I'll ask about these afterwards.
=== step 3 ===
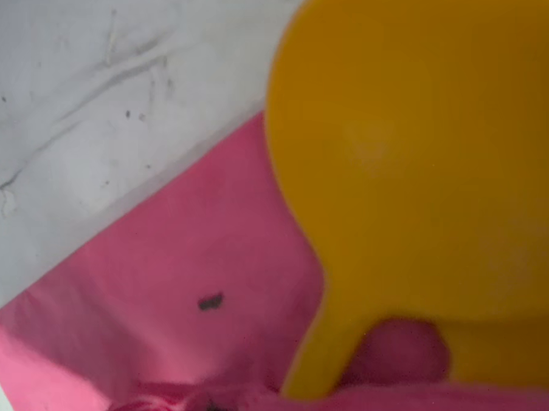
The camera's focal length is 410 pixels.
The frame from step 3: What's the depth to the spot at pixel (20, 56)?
approx. 9.3 cm
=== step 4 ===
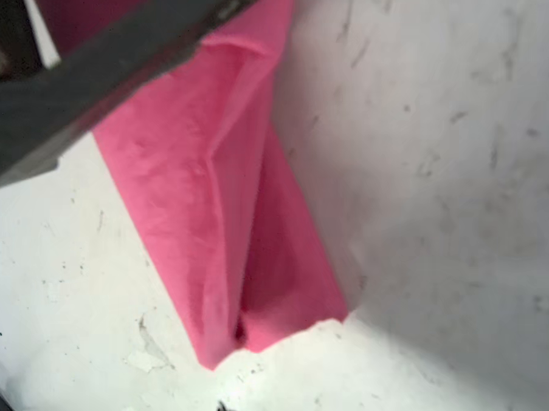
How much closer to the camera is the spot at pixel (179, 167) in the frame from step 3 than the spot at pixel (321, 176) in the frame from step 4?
2.3 cm
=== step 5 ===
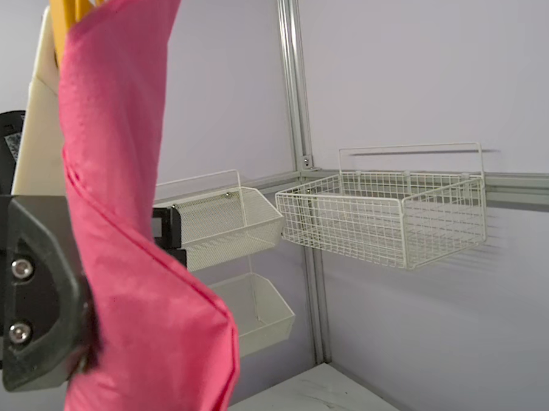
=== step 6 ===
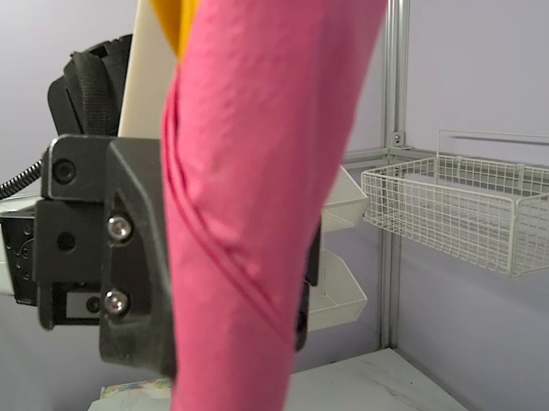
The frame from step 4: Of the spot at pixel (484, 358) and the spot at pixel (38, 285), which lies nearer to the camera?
the spot at pixel (484, 358)
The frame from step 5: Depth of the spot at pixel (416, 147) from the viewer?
approx. 69.1 cm
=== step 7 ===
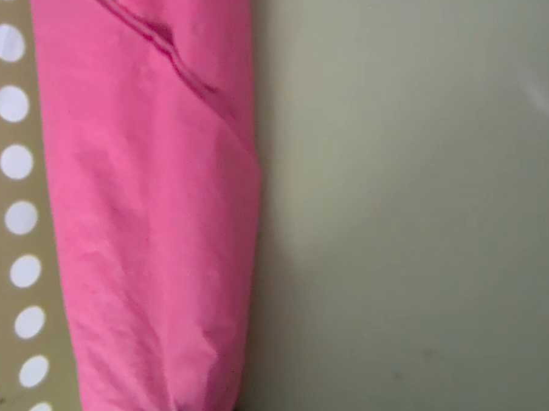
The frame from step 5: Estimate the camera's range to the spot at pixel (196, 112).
approx. 78.3 cm
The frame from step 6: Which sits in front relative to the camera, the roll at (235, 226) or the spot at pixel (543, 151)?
the roll at (235, 226)
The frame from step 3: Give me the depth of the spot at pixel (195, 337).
approx. 8.8 cm
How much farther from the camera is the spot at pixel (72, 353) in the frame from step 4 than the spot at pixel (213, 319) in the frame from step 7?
16.4 cm
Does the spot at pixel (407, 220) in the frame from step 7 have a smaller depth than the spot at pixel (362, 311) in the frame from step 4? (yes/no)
yes
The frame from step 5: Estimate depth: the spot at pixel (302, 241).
approx. 71.6 cm
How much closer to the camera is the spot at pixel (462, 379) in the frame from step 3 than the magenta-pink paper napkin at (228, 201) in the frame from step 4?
2.7 cm
